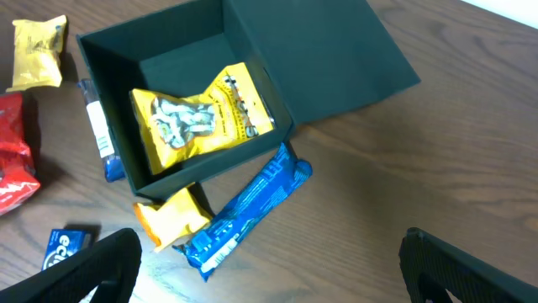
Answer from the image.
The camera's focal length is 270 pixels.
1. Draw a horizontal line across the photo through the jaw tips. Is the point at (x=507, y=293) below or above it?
Below.
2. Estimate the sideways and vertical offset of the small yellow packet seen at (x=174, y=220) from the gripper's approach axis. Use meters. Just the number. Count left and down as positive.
0.104, 0.126
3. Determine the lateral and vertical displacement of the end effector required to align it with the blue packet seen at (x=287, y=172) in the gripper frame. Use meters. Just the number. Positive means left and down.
-0.022, 0.084
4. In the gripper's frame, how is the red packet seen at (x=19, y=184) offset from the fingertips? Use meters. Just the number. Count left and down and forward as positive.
0.269, 0.084, 0.177
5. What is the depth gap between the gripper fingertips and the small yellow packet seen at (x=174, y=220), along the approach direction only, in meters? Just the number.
0.172
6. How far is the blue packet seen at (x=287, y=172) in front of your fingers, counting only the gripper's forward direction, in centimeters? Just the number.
20.8
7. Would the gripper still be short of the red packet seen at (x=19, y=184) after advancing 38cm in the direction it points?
No.
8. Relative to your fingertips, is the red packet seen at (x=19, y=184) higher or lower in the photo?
Higher.
